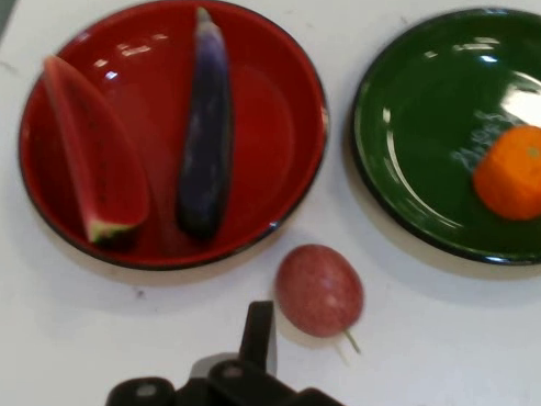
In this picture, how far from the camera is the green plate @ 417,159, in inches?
20.8in.
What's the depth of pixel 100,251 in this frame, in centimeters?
48.2cm.
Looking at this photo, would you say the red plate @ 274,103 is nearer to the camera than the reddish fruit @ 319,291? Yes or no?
No.
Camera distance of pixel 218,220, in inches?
19.6in.
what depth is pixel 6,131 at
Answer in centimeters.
57.6cm.
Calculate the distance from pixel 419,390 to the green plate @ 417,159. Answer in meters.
0.180m.
